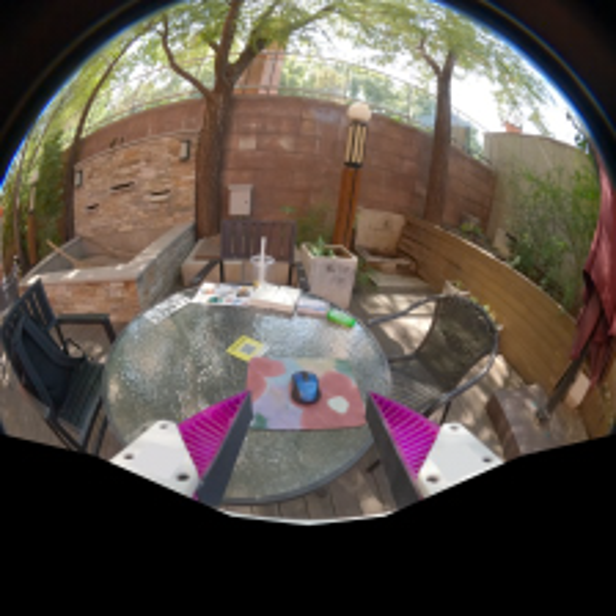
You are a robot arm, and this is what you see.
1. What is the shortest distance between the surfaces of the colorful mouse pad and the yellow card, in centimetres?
1.8
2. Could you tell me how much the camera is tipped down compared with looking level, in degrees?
31
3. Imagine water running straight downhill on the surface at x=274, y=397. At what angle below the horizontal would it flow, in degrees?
1
